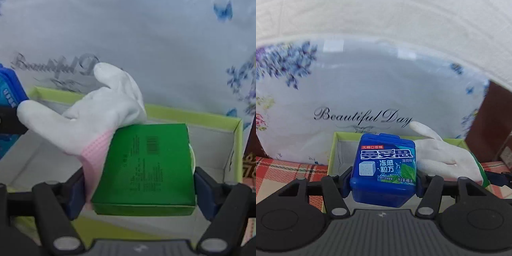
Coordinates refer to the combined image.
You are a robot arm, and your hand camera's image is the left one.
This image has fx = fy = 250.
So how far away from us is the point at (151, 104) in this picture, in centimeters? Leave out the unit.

29.3

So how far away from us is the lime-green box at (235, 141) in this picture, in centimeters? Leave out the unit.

25.2

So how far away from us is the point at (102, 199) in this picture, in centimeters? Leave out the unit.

12.4

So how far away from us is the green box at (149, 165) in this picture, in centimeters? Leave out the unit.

13.4

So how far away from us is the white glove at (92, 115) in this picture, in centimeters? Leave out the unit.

13.9

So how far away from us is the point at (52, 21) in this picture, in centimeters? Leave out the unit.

27.0

